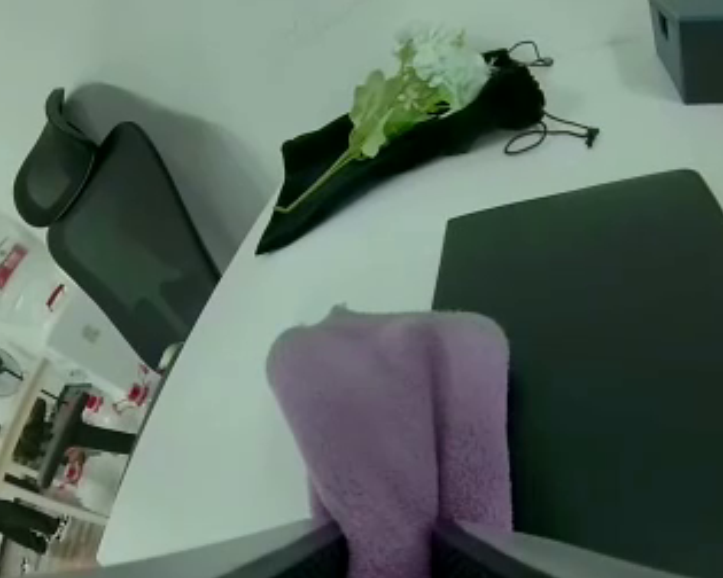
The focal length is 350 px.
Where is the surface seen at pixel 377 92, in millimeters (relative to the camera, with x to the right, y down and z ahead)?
(13, -201, 341)

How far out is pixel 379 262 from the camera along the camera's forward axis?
257 mm

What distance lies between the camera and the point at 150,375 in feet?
3.890

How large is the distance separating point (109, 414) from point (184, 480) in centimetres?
143.6

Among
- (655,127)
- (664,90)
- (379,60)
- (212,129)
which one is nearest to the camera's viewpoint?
(655,127)

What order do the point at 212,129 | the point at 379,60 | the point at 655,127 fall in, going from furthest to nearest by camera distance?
1. the point at 212,129
2. the point at 379,60
3. the point at 655,127

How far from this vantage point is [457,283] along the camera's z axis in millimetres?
178

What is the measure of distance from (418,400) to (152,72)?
0.696 metres

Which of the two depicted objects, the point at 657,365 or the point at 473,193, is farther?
the point at 473,193

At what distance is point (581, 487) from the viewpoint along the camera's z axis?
8.7 centimetres

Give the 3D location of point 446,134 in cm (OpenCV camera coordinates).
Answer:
(7.2, -13.8, 29.4)

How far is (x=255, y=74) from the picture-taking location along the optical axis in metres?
0.492

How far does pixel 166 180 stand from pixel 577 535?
675 millimetres

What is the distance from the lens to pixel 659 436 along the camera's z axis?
0.082 m

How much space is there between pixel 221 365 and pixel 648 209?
0.324m

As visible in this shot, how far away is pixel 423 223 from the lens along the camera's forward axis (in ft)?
0.850

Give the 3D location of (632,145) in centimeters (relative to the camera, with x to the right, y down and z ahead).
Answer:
(18.2, -10.7, 19.6)

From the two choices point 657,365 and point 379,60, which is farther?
point 379,60

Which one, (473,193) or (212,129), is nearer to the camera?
(473,193)

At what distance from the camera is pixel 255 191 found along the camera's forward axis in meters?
0.664

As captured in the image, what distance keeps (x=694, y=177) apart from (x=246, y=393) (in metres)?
0.312

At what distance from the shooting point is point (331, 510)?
9.1 cm

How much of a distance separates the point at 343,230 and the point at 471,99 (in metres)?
0.161
